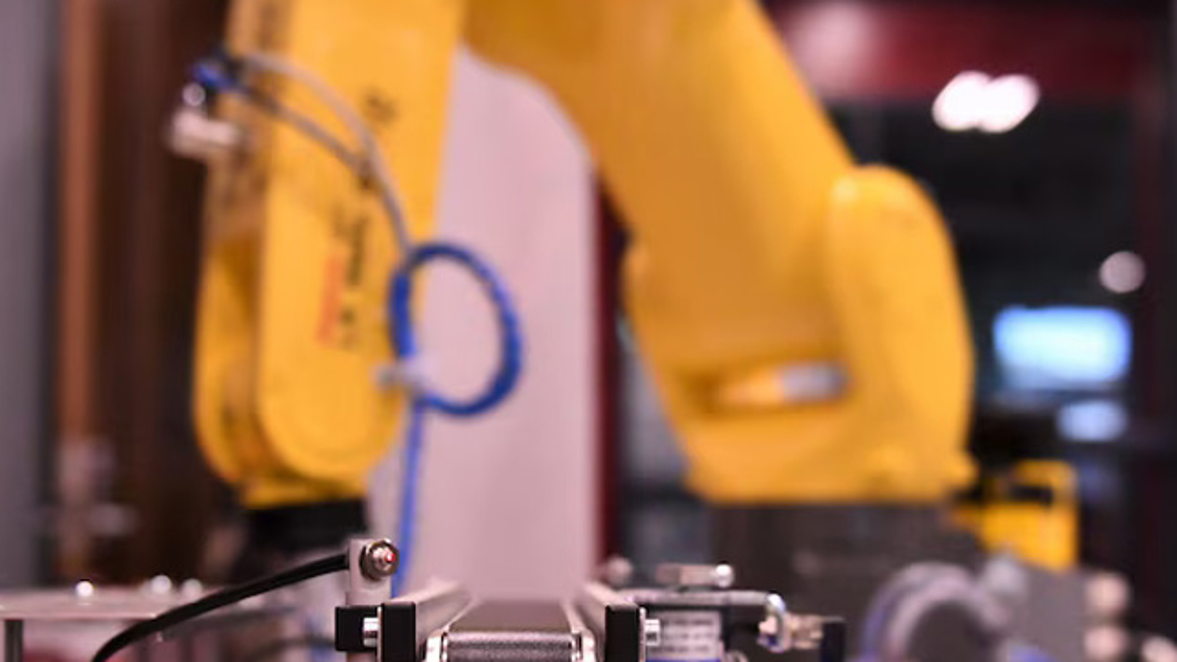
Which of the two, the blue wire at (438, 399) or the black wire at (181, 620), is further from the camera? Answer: the blue wire
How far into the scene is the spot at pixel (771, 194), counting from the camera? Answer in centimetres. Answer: 97.8cm
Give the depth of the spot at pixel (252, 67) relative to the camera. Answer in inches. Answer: 28.7in
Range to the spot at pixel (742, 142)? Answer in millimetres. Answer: 949mm
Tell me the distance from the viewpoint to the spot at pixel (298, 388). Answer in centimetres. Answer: 71.8cm
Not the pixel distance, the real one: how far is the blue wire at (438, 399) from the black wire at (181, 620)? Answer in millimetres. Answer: 281mm
